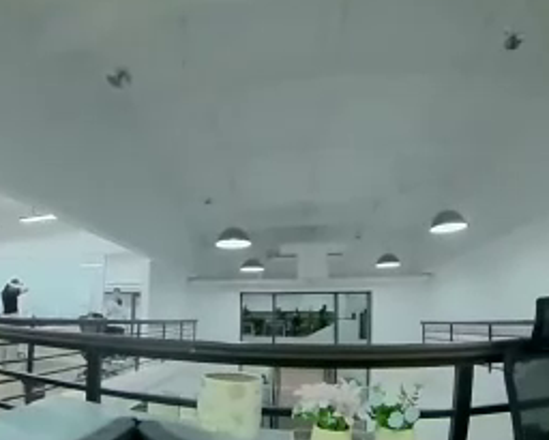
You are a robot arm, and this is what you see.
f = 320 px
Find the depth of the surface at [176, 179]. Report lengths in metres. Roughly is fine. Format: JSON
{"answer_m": 4.8}
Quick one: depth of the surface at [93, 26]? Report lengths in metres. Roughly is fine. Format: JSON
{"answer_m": 2.3}
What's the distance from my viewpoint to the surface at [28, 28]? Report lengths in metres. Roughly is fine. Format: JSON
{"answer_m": 2.1}
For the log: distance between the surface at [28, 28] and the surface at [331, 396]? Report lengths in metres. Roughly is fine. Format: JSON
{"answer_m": 3.3}
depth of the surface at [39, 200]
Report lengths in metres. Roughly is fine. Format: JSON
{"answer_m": 2.4}
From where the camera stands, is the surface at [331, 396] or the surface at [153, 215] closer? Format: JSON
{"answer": "surface at [331, 396]"}
